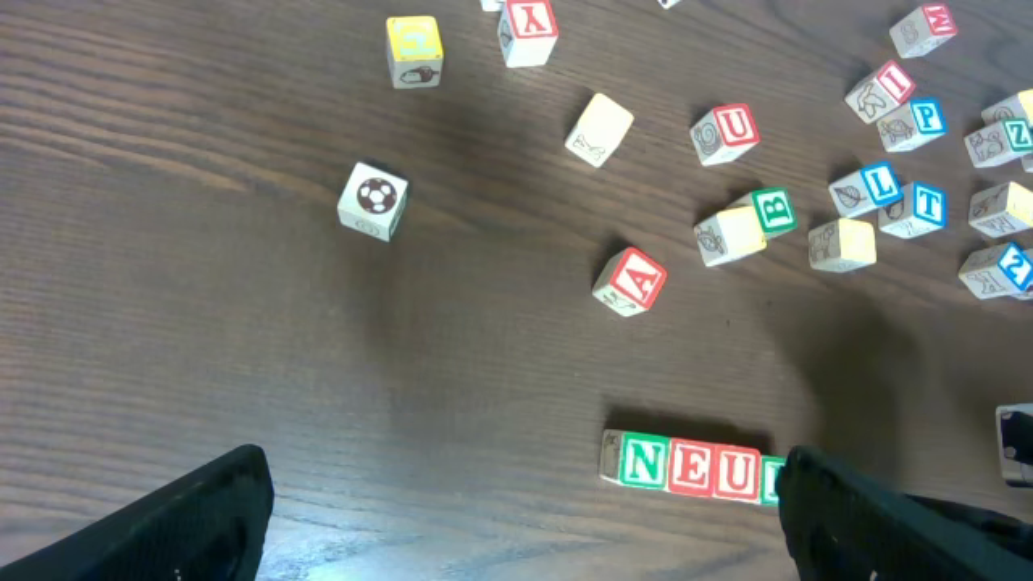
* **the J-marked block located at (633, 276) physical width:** 3.5cm
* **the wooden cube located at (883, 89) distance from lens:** 40.5cm
